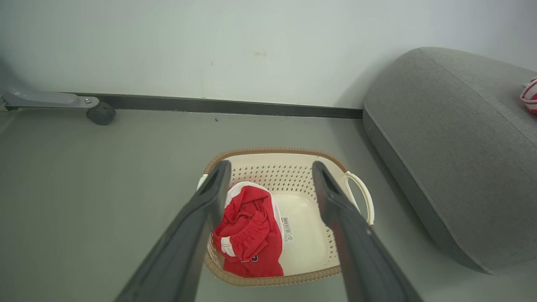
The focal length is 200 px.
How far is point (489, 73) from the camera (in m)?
0.431
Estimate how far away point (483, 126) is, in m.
0.378
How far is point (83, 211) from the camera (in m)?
0.409
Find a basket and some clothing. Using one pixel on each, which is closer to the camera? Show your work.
Basket: at (273, 167), depth ≈ 45.7 cm
Clothing: at (246, 234), depth ≈ 35.8 cm
Comparison: 35.8 < 45.7
Answer: clothing
